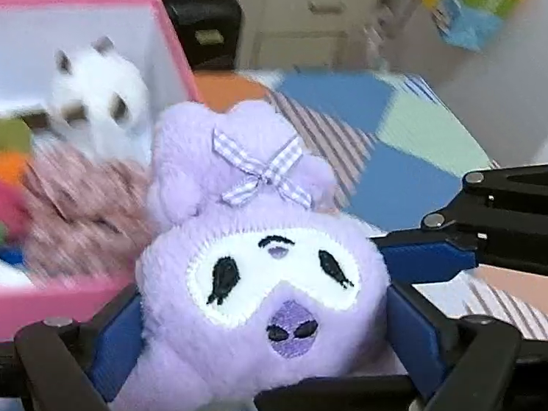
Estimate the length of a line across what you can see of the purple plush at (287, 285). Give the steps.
Real size ≈ 6.7 cm
Endpoints: (143, 333), (379, 255)
Apparent size = √((379 - 143)² + (333 - 255)²) = 249 px
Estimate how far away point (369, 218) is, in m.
0.446
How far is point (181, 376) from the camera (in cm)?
12.7
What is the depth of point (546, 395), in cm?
8.4
